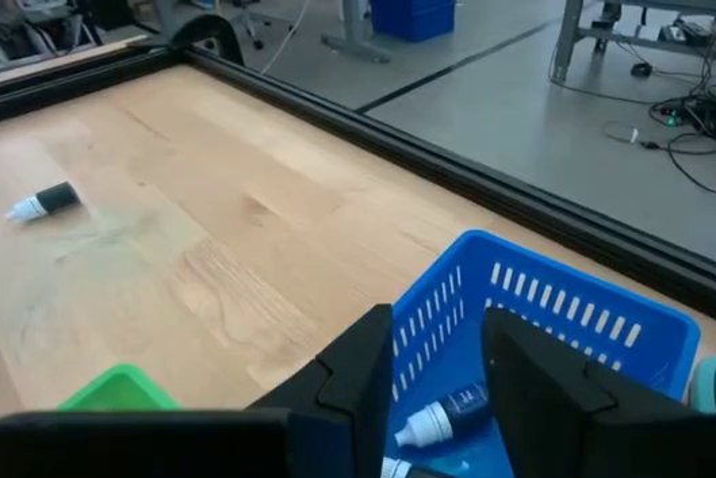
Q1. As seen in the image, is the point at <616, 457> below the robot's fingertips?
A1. yes

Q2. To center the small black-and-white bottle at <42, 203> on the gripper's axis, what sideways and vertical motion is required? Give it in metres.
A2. left 0.293 metres, down 0.035 metres

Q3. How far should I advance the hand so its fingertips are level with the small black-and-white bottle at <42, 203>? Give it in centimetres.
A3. 24.2 centimetres

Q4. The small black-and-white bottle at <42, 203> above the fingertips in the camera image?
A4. yes

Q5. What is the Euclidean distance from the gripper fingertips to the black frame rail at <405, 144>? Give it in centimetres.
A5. 30.0 centimetres

